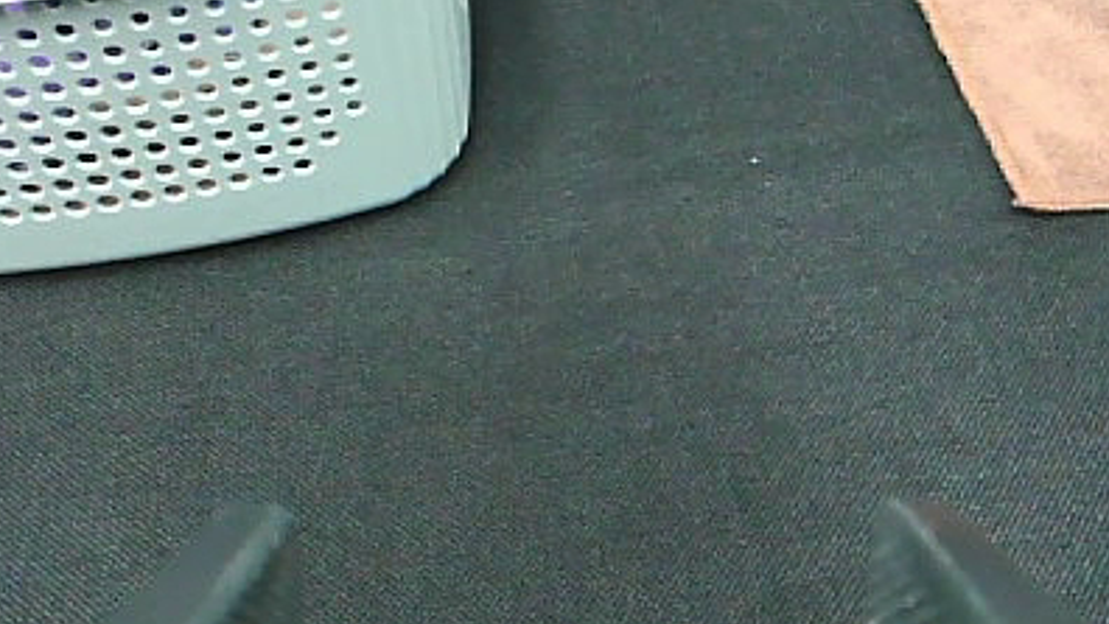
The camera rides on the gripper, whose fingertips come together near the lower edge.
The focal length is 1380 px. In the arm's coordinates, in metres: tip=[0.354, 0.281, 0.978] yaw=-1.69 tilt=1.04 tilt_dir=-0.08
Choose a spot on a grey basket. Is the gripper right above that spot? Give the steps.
Grey basket: at (110, 107)
Spot straight below the gripper: below the picture
Gap right in the picture ≈ -0.143 m
Gap up in the picture ≈ 0.232 m
Picture right, in the arm's axes = (cos(yaw), sin(yaw)) = (cos(-1.69), sin(-1.69)) = (-0.119, -0.993)
Picture up, in the arm's axes = (-sin(yaw), cos(yaw)) = (0.993, -0.119)
Move = gap right * picture right + gap up * picture up = -0.143 * (-0.119, -0.993) + 0.232 * (0.993, -0.119) = (0.247, 0.114) m
Target = tip + move = (0.354, 0.281) + (0.247, 0.114) = (0.601, 0.395) m
Length of the move = sqrt(0.247^2 + 0.114^2) = 0.272 m
Lined up (within 0.02 m)? 0.272 >= 0.02, so no
